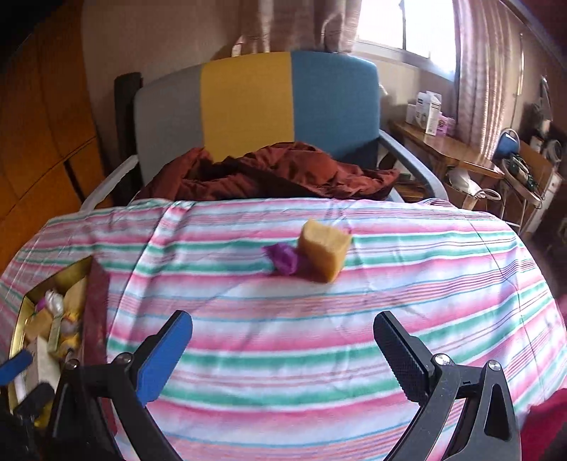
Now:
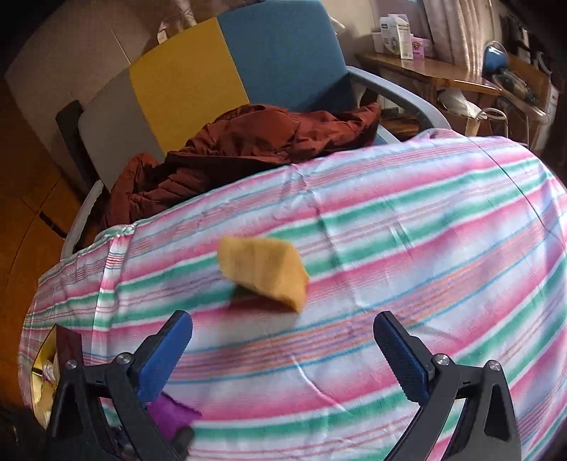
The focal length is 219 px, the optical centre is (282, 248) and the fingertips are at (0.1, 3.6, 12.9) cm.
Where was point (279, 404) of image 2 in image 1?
[315, 340]
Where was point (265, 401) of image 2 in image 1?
[305, 337]
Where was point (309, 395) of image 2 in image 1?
[337, 336]
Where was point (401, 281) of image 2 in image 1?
[396, 281]
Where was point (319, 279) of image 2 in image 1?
[346, 269]
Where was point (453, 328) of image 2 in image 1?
[426, 313]
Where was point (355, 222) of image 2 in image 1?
[372, 243]
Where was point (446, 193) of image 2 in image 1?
[432, 240]
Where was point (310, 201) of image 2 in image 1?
[345, 224]
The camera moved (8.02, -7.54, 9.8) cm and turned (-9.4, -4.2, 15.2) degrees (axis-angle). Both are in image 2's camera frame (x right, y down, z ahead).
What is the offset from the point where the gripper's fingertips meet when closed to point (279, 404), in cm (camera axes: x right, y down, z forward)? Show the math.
Match in image 1: (315, 340)
Lens distortion: too large to triangulate
Depth by eye: about 14.4 cm
Right of the camera: about -0.2 cm
Down from the camera: about 12.5 cm
From the fingertips = (right, down, depth) - fingertips = (-0.2, 12.5, 14.4) - (0.1, 3.6, 12.9) = (-0.3, 8.9, 1.5) cm
Would the fingertips close on that exact spot? no
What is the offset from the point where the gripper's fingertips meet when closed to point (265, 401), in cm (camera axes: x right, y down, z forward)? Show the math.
Match in image 1: (305, 337)
Lens distortion: too large to triangulate
Depth by eye: about 14.8 cm
Right of the camera: about -1.4 cm
Down from the camera: about 12.5 cm
From the fingertips = (right, down, depth) - fingertips = (-1.4, 12.5, 14.8) - (0.1, 3.6, 12.9) = (-1.5, 8.9, 1.9) cm
Would the fingertips close on that exact spot? no
